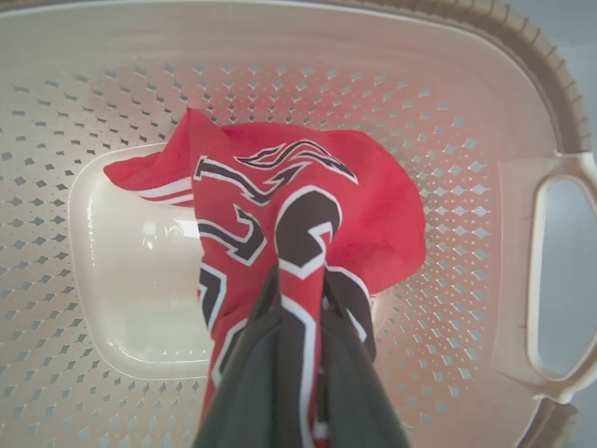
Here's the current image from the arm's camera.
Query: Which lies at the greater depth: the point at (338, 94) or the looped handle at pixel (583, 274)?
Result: The looped handle at pixel (583, 274)
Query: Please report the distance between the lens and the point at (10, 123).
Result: About 11.8 centimetres
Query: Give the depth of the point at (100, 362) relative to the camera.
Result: About 19.8 centimetres
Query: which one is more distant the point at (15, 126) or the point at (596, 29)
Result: The point at (596, 29)
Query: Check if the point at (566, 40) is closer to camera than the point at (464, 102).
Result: No
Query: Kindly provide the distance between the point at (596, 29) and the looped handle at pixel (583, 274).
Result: About 25.5 centimetres
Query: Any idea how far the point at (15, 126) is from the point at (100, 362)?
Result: About 15.5 centimetres
